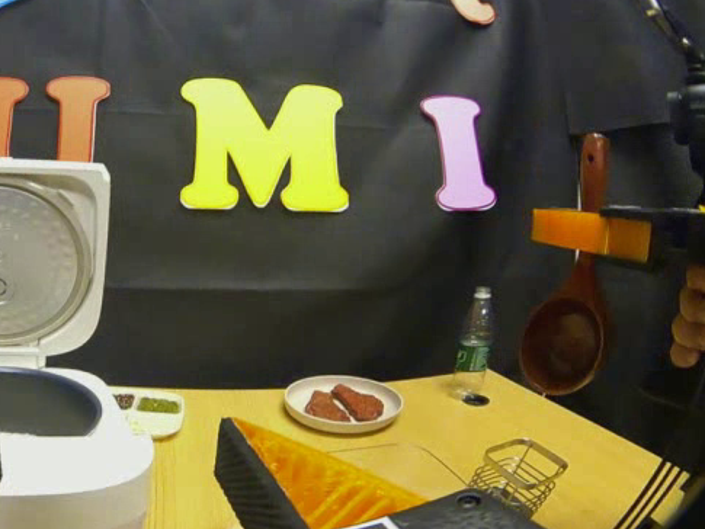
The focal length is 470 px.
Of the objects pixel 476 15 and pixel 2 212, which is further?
pixel 476 15

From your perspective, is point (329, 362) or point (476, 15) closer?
point (329, 362)

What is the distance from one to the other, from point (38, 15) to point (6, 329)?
738mm

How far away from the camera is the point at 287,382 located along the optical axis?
91.9 cm

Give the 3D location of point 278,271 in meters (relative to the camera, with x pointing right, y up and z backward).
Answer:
(-0.144, -0.014, -0.895)

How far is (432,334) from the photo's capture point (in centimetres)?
104.0

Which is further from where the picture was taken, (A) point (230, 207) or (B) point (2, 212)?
(A) point (230, 207)

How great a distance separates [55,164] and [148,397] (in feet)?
1.521

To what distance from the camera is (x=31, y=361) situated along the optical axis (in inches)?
15.93

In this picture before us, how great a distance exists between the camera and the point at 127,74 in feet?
2.430

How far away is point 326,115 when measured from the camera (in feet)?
3.068

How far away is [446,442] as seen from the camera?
26.23 inches

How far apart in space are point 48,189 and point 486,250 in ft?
3.062

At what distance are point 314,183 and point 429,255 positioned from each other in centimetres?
31.1

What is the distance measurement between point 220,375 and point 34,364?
0.475 metres

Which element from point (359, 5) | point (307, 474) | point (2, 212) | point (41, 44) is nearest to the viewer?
point (307, 474)

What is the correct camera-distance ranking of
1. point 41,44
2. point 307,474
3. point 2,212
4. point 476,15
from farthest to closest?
point 476,15 > point 41,44 > point 2,212 > point 307,474

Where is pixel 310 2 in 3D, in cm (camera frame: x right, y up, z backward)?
(-2.9, 65.1, -90.0)

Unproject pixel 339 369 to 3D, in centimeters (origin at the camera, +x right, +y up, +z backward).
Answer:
(-1.5, -24.5, -96.1)

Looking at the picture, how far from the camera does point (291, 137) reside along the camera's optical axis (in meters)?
0.904

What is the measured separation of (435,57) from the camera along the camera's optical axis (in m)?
1.024

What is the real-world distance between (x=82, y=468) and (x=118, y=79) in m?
0.803

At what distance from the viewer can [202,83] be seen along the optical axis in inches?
32.10
